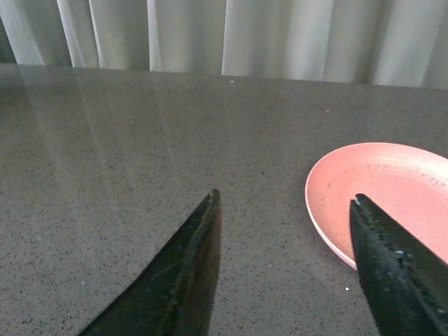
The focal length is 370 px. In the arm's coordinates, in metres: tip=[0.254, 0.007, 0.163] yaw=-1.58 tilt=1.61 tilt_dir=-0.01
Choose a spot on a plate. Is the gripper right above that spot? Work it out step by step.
Plate: at (432, 196)
Where the gripper would land: below the picture
Offset right in the picture ≈ 0.220 m
Offset up in the picture ≈ 0.272 m
Picture right, in the arm's axes = (cos(yaw), sin(yaw)) = (cos(-1.58), sin(-1.58)) = (-0.009, -1.000)
Picture up, in the arm's axes = (-sin(yaw), cos(yaw)) = (1.000, -0.009)
Move = offset right × picture right + offset up × picture up = 0.220 × (-0.009, -1.000) + 0.272 × (1.000, -0.009) = (0.270, -0.222) m
Goal = tip + move = (0.254, 0.007) + (0.270, -0.222) = (0.524, -0.215) m
Length of the move = √(0.270² + (-0.222)²) = 0.350 m
Lined up (within 0.02 m)? 0.350 ≥ 0.02, so no
